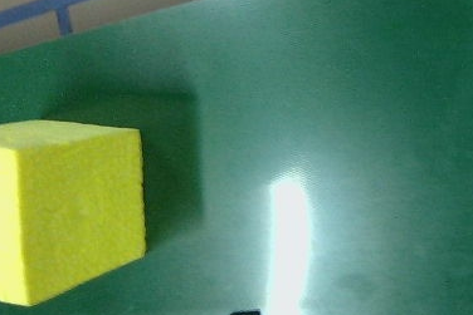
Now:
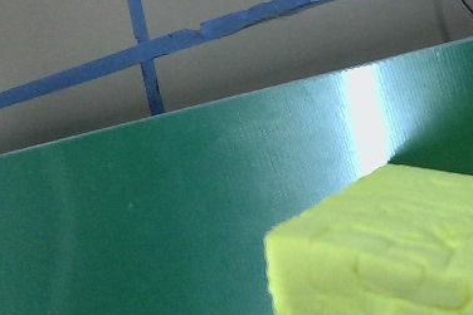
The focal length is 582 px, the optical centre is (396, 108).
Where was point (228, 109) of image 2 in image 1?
[125, 29]
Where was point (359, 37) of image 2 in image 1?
out of view
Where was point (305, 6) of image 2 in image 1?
out of view
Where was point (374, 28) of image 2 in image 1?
out of view
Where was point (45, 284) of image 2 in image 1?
out of view
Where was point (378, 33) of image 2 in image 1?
out of view
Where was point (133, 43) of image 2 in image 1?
out of view
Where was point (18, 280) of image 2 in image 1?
out of view
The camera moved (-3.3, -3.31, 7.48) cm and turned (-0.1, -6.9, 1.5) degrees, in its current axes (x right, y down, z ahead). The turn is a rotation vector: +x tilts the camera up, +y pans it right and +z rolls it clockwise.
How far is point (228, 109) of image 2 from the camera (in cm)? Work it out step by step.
Match in image 1: (125, 29)
Lens distortion: small
Corrected for the turn = (125, 29) rotated by (0.1, 6.9, -1.5) degrees = (204, 38)
Parallax in y = 38 - 109 = -71 px
Pixels from centre = 38 - 108 = -70 px
Depth = (focal length × move down - pixels from centre × move ahead) / parallax = (582 × (-3.31) - (-70) × 7.48) / (-71) = (-1926.42 - (-523.6)) / (-71) = -1402.82 / (-71) = 19.8 cm
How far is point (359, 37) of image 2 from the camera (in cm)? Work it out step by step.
Match in image 1: out of view, so can't triangulate
Estimated depth ≈ 24.9 cm
